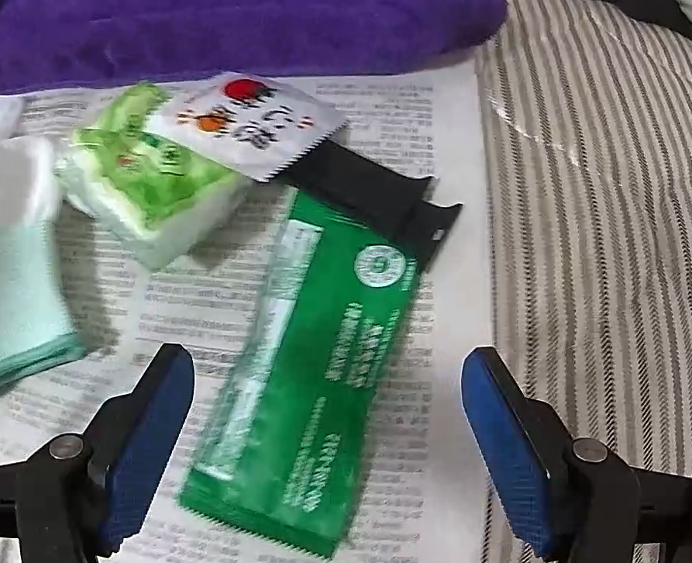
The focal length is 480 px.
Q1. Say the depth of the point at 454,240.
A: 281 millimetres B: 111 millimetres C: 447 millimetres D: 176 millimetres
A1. D

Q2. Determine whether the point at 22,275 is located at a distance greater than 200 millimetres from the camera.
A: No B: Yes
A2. A

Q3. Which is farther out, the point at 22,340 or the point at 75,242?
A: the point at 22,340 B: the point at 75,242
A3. B

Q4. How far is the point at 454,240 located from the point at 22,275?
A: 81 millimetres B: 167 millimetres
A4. B

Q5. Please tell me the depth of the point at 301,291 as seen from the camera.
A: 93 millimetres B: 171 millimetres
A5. B

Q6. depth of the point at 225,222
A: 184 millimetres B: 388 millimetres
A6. A

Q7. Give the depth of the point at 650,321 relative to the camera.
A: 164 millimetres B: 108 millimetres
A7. A

